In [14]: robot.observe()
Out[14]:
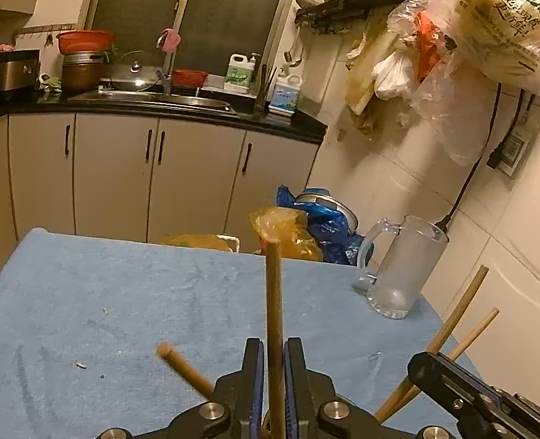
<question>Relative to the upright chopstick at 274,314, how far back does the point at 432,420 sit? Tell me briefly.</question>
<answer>Roughly 172 mm farther from the camera.</answer>
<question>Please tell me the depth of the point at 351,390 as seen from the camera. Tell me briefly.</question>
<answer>317 mm from the camera.</answer>
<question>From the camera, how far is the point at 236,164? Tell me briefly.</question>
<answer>1367 mm, roughly.</answer>
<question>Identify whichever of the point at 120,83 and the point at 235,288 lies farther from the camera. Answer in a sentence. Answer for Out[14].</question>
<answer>My answer is the point at 120,83.</answer>
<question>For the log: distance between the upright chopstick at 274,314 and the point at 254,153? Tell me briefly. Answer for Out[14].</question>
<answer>Straight line: 1285 mm.</answer>
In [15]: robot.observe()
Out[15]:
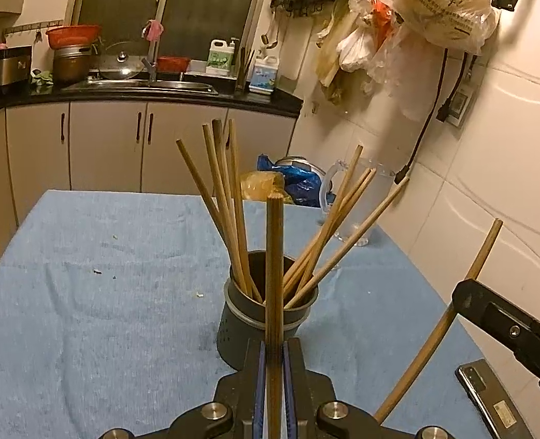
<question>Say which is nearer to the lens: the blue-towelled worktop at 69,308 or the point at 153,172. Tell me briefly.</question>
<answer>The blue-towelled worktop at 69,308, it seems.</answer>
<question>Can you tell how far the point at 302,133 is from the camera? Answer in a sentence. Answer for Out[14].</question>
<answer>Its depth is about 1381 mm.</answer>
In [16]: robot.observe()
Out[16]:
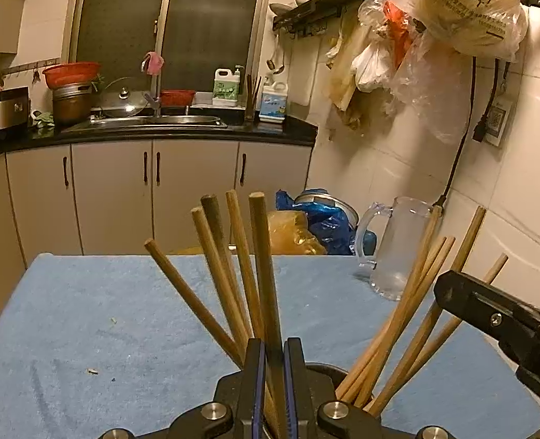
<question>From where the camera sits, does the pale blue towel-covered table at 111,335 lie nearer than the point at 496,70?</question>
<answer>Yep.</answer>
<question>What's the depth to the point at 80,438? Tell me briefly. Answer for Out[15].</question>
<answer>Close to 182 mm.</answer>
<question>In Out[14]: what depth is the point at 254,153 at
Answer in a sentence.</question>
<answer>I'd estimate 1361 mm.</answer>
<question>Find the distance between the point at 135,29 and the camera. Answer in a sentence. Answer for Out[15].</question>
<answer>It's 1558 mm away.</answer>
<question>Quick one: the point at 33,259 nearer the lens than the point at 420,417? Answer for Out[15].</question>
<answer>Nope.</answer>
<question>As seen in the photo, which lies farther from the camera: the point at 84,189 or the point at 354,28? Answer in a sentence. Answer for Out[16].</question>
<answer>My answer is the point at 84,189.</answer>
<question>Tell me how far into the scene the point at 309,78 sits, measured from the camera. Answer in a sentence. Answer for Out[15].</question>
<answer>The depth is 1389 mm.</answer>
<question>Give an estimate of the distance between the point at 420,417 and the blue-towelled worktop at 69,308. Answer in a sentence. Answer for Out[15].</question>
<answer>I'd say 416 mm.</answer>
